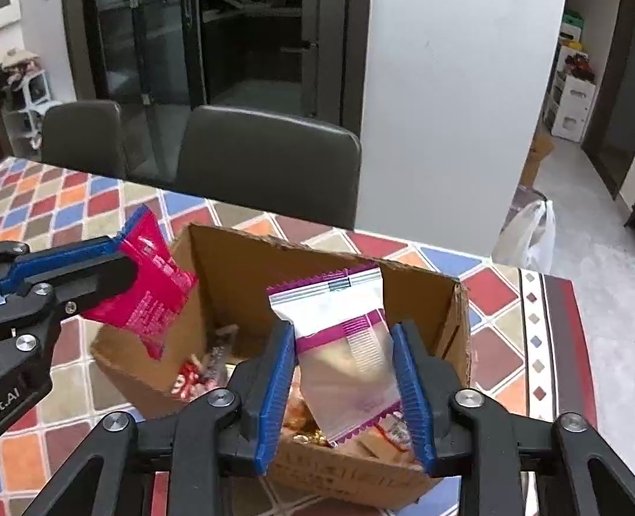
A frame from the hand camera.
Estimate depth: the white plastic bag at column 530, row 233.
about 123.8 cm
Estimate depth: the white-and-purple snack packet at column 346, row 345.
about 12.1 cm
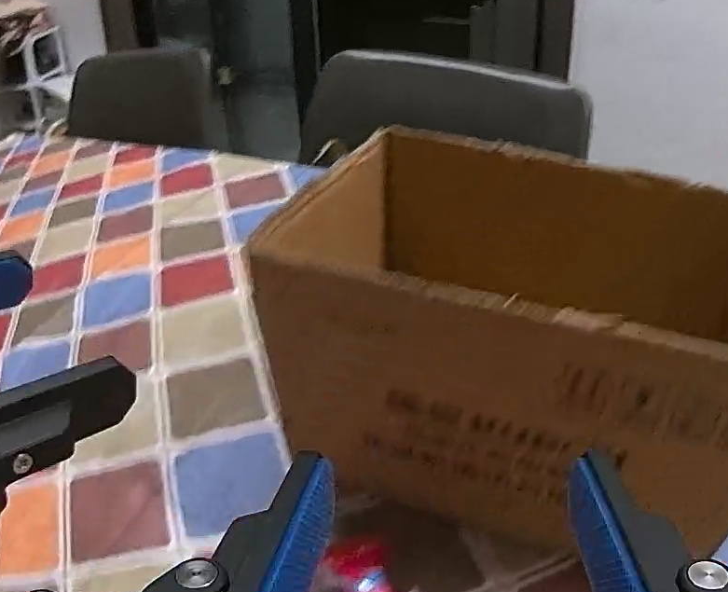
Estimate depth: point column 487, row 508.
about 26.0 cm
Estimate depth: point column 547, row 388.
about 19.8 cm
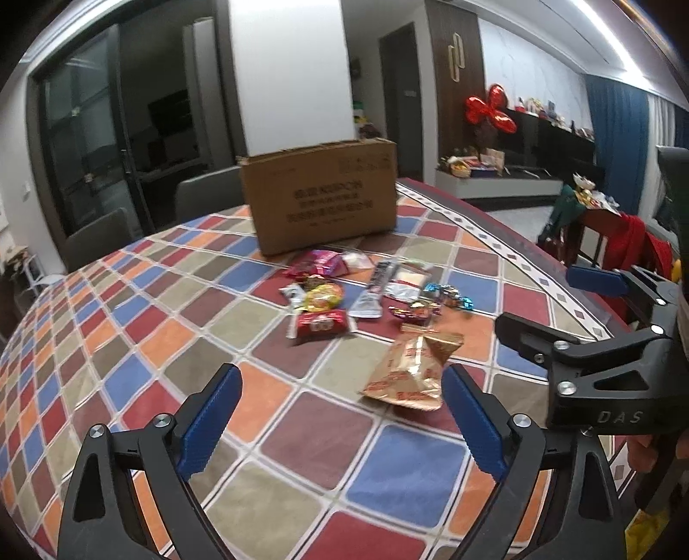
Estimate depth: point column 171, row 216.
about 284.6 cm
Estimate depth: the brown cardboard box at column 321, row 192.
about 36.2 cm
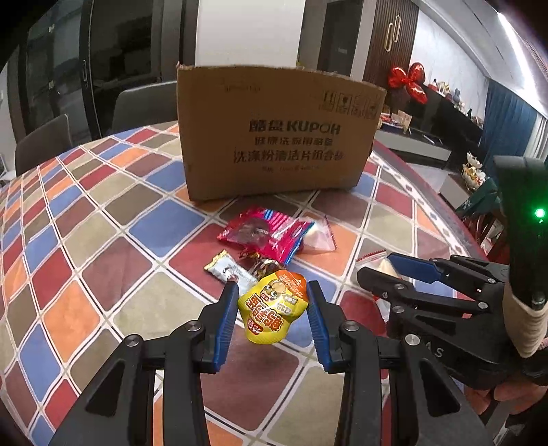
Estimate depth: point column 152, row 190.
about 24.8 cm
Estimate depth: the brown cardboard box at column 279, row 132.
about 19.5 cm
